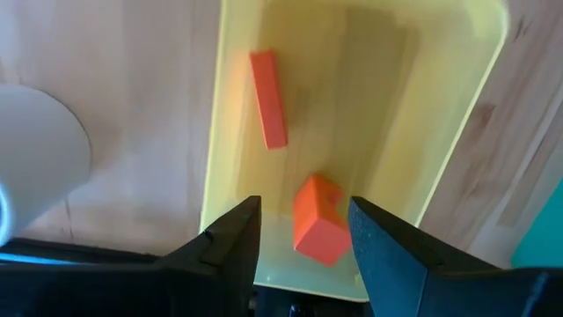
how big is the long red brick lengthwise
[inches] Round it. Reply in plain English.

My estimate is 2 inches.

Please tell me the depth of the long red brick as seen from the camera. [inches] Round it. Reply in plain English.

Roughly 7 inches.

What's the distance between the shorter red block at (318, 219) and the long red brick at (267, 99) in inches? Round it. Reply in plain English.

Roughly 3 inches in a straight line.

